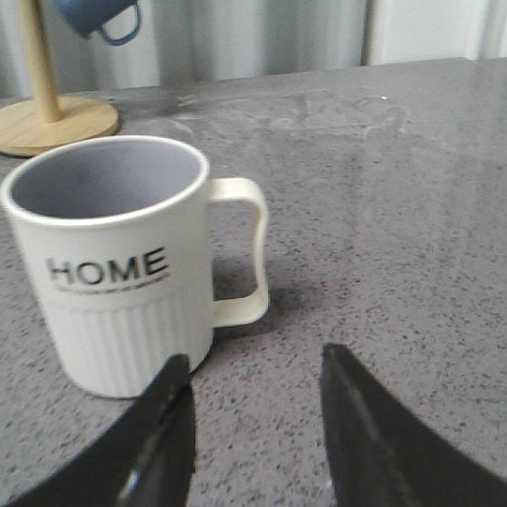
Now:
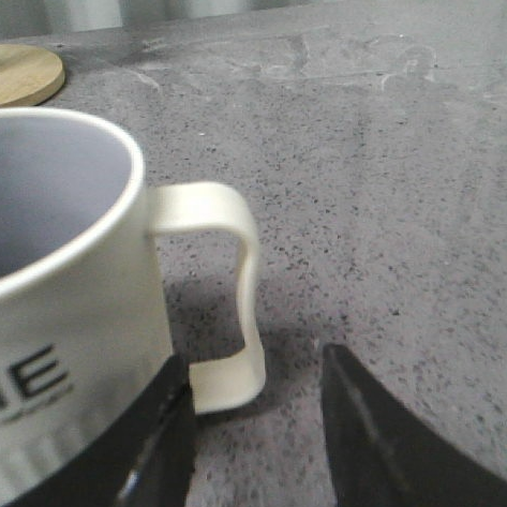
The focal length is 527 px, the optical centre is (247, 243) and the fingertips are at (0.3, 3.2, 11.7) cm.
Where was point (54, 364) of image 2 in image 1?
[162, 258]
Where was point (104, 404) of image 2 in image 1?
[181, 292]
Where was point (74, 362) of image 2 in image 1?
[171, 261]
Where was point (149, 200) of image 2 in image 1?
[208, 185]
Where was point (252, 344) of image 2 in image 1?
[262, 285]
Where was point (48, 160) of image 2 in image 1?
[146, 166]
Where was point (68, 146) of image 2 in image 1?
[158, 158]
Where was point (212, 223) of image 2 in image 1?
[243, 197]
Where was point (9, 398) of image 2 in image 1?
[140, 272]
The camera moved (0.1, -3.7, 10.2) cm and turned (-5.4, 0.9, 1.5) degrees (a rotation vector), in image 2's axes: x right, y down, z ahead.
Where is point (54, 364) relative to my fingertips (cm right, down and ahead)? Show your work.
In image 1: (162, 258)
Lens distortion: small
With the camera's turn undone = (162, 258) rotated by (5.4, -0.9, -1.5) degrees = (153, 211)
Disparity in y = 211 - 364 = -153 px
Pixels from centre = 211 - 243 = -32 px
Depth = (focal length · move down - pixels from centre · move ahead) / disparity = (527 · (-3.7) - (-32) · 10.2) / (-153) = (-1949.9 - (-326.4)) / (-153) = -1623.5 / (-153) = 10.6 cm
Right of the camera = (x - centre x) · depth / focal length = (54 - 247) · 10.6 / 527 = -3.9 cm
Down from the camera = (y - centre y) · depth / focal length = (364 - 243) · 10.6 / 527 = 2.4 cm
Offset = (right, down, depth) - fingertips = (-3.9, 2.4, 10.6) - (0.3, 3.2, 11.7) = (-4.2, -0.8, -1.1) cm
Would closing now pinch that exact spot? maybe
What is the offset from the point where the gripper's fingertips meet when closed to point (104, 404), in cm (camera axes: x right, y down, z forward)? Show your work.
In image 1: (181, 292)
Lens distortion: small
With the camera's turn undone = (181, 292) rotated by (5.4, -0.9, -1.5) degrees = (174, 244)
Disparity in y = 244 - 404 = -160 px
Pixels from centre = 244 - 243 = 1 px
Depth = (focal length · move down - pixels from centre · move ahead) / disparity = (527 · (-3.7) - 1 · 10.2) / (-160) = (-1949.9 - 10.2) / (-160) = -1960.1 / (-160) = 12.3 cm
Right of the camera = (x - centre x) · depth / focal length = (104 - 247) · 12.3 / 527 = -3.3 cm
Down from the camera = (y - centre y) · depth / focal length = (404 - 243) · 12.3 / 527 = 3.8 cm
Offset = (right, down, depth) - fingertips = (-3.3, 3.8, 12.3) - (0.3, 3.2, 11.7) = (-3.6, 0.6, 0.6) cm
Would closing now pinch that exact spot? maybe
